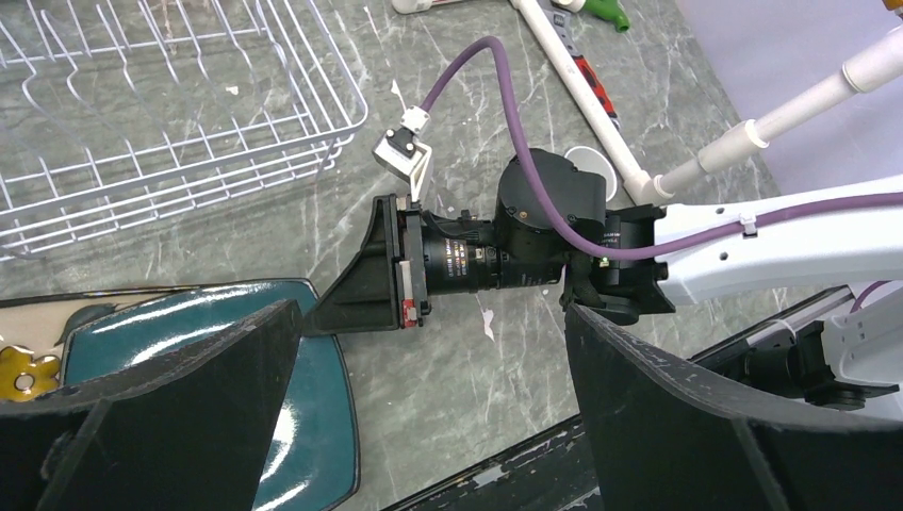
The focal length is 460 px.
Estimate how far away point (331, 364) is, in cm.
36.5
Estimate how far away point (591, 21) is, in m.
0.72
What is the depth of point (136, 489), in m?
0.07
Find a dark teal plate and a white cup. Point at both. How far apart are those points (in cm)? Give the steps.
Dark teal plate: at (311, 471), depth ≈ 34.0 cm
White cup: at (581, 151), depth ≈ 49.9 cm
Gap in the image plane ≈ 36.9 cm
Depth gap = 49.9 - 34.0 = 15.9 cm
Distance = sqrt(gap in the image plane^2 + depth gap^2) = sqrt(36.9^2 + 15.9^2) = 40.2 cm
